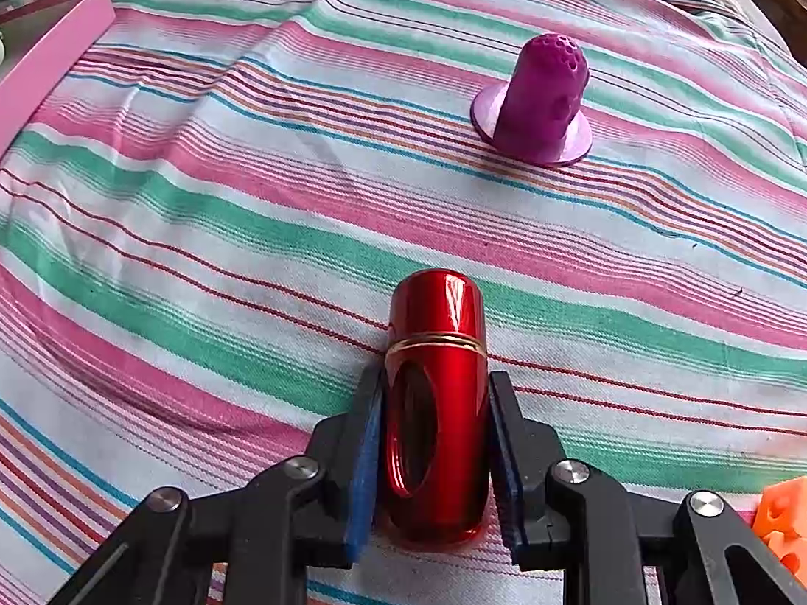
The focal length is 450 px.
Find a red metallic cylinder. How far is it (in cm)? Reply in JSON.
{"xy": [433, 492], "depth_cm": 9.2}
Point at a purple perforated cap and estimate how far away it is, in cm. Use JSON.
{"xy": [531, 120], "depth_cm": 18.0}
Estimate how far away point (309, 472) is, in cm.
7.7
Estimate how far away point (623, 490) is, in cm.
7.2
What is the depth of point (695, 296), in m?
0.15
